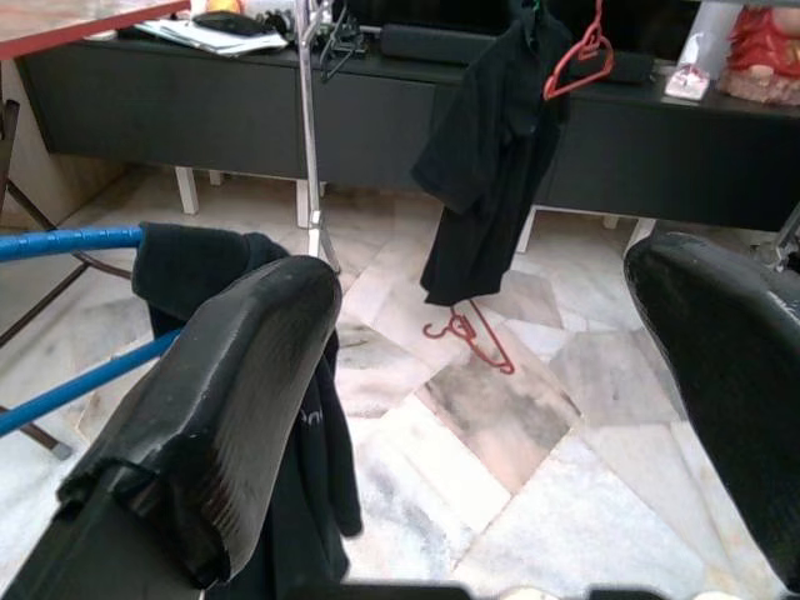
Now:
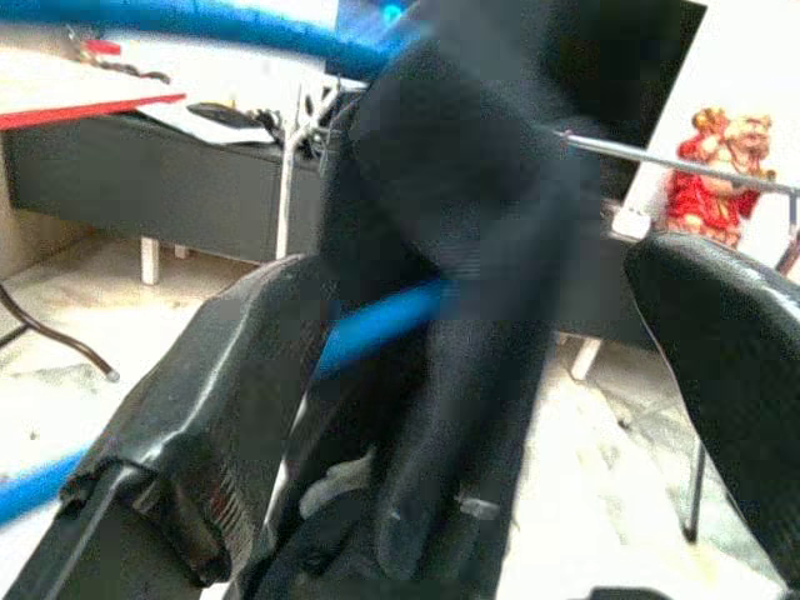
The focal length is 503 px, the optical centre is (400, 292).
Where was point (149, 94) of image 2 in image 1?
[148, 6]
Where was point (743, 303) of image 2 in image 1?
on the gripper
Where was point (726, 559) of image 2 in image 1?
hidden
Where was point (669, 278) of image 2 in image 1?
on the gripper
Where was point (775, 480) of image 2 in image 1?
on the gripper
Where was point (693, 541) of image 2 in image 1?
hidden
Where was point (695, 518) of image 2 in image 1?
hidden
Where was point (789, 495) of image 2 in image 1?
on the gripper
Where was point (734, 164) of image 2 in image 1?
out of view
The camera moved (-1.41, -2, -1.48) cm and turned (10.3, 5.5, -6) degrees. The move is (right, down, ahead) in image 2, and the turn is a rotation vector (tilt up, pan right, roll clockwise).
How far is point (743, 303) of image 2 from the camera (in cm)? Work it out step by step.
In image 1: it moves with the camera, so can't triangulate
Depth ≈ 7.1 cm
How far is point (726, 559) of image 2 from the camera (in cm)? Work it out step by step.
In image 1: hidden, so can't triangulate
Depth ≈ 107.0 cm
